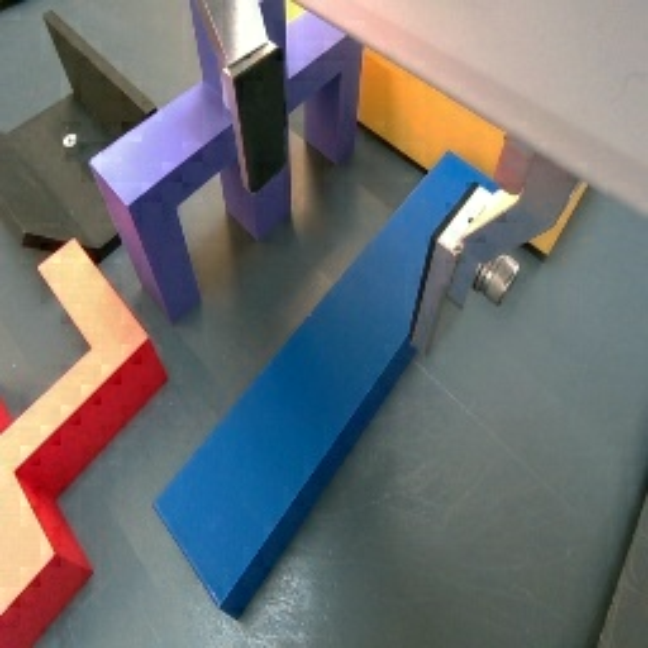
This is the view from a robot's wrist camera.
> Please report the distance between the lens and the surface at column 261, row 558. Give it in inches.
5.6
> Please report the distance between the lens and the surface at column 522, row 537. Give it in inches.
6.7
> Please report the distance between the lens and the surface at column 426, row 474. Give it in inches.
7.2
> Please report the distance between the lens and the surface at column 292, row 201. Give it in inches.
10.1
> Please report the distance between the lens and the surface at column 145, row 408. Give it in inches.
7.6
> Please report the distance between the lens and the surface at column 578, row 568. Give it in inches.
6.5
